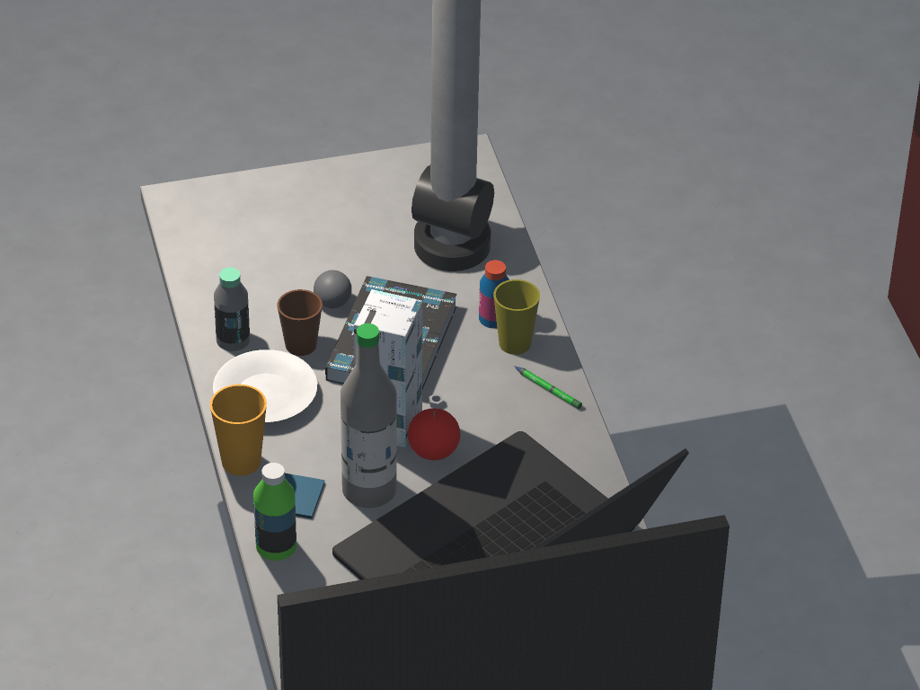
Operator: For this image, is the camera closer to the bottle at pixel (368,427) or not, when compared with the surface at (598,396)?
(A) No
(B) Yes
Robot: (B) Yes
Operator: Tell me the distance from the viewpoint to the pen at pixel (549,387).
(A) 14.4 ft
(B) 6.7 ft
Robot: (A) 14.4 ft
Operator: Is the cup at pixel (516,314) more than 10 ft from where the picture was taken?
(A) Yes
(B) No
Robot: (A) Yes
